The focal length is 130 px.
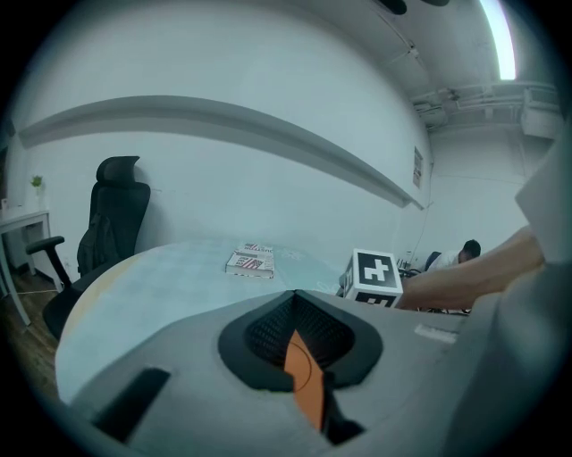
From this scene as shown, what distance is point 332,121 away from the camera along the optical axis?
73.6 cm

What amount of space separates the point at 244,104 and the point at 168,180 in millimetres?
577

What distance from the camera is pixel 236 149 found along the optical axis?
0.70m

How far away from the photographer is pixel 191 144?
1.942ft

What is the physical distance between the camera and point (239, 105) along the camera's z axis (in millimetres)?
519

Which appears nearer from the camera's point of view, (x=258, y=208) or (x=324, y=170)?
(x=258, y=208)

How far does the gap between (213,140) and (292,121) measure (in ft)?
1.52

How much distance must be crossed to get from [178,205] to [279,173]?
639 mm

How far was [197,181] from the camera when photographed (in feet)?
2.15

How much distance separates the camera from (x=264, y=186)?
816mm

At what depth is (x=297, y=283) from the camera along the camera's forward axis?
475 millimetres

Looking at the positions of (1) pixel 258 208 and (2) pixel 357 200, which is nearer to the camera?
(1) pixel 258 208

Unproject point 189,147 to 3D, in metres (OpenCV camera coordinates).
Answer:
(-0.551, -0.447, 0.591)

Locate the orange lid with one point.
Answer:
(305,374)

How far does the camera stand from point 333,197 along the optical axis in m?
1.04

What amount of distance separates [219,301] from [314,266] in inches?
17.96

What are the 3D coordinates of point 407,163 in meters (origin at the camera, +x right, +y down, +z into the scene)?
(1.422, -0.760, 1.206)

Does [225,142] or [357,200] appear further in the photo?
[357,200]
